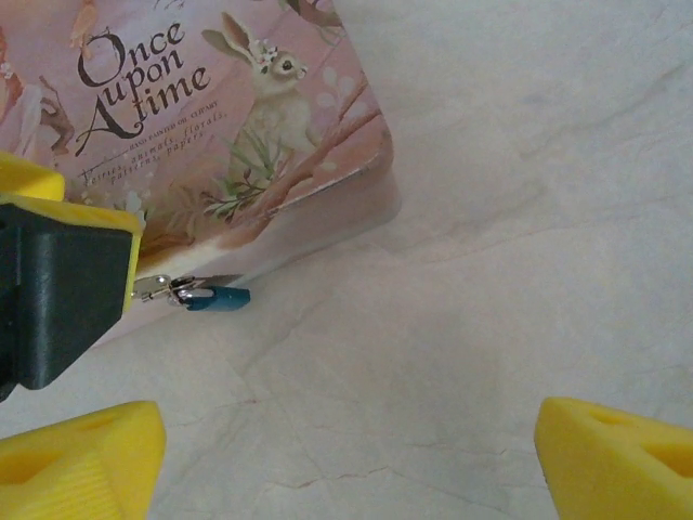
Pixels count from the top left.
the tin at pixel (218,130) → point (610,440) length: 16.9cm
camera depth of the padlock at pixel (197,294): 20.9cm
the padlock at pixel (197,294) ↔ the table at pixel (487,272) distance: 15.2cm
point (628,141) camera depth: 22.5cm
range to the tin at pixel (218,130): 17.9cm
